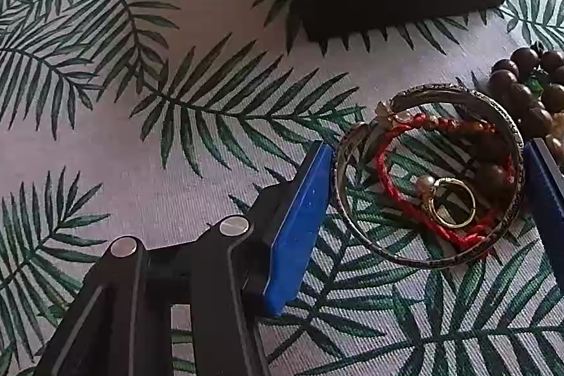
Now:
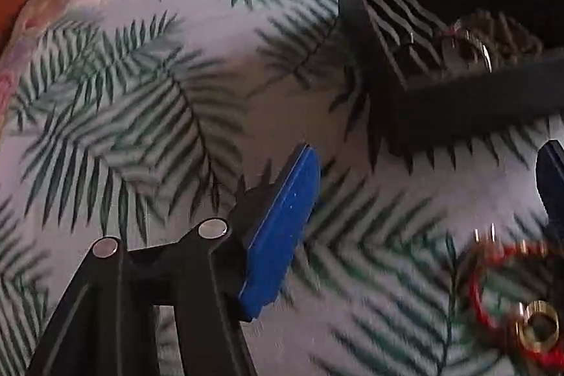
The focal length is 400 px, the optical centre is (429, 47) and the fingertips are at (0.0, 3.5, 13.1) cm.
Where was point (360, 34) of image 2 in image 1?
out of view
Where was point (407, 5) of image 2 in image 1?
out of view
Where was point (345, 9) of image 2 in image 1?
out of view
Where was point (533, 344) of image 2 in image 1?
[447, 225]
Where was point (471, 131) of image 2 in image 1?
[387, 23]
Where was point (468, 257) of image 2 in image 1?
[377, 129]
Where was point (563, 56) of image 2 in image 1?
out of view
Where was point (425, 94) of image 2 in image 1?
out of view
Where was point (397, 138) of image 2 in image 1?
[310, 15]
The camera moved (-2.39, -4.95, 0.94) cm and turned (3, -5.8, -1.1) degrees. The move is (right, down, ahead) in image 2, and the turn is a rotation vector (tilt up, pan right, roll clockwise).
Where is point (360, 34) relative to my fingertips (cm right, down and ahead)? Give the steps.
Match in image 1: out of view, so can't triangulate
Depth: about 21.3 cm
Right of the camera = (x - centre x) * depth / focal length = (360 - 429) * 21.3 / 400 = -3.7 cm
Down from the camera = (y - centre y) * depth / focal length = (34 - 47) * 21.3 / 400 = -0.7 cm
From the fingertips = (right, down, depth) - fingertips = (-3.7, -0.7, 21.3) - (0.0, 3.5, 13.1) = (-3.7, -4.2, 8.2) cm
If I closed now, would that point be between the fingertips? no
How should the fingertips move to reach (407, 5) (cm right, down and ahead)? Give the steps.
Match in image 1: out of view, so can't triangulate
Depth: about 26.5 cm
Right of the camera = (x - centre x) * depth / focal length = (407 - 429) * 26.5 / 400 = -1.5 cm
Down from the camera = (y - centre y) * depth / focal length = (5 - 47) * 26.5 / 400 = -2.8 cm
From the fingertips = (right, down, depth) - fingertips = (-1.5, -2.8, 26.5) - (0.0, 3.5, 13.1) = (-1.5, -6.3, 13.4) cm
If I closed now, would that point be between the fingertips? no
